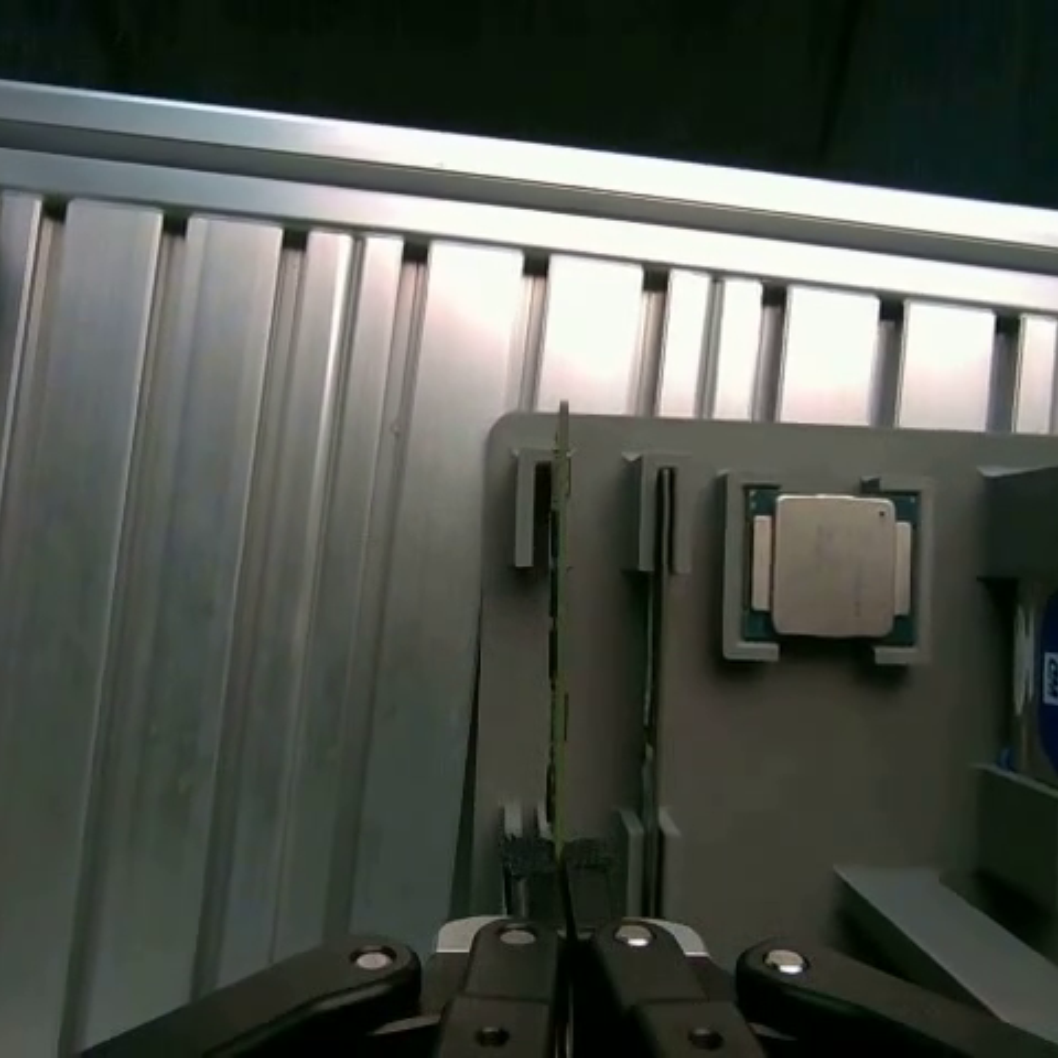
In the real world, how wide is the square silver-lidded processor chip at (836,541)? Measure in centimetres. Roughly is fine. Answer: 4 cm.
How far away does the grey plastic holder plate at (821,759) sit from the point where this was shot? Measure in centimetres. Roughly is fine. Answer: 27 cm.
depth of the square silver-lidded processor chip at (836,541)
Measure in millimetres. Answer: 264 mm.
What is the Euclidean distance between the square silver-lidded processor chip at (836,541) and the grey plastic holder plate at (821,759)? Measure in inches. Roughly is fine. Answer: 3 in.
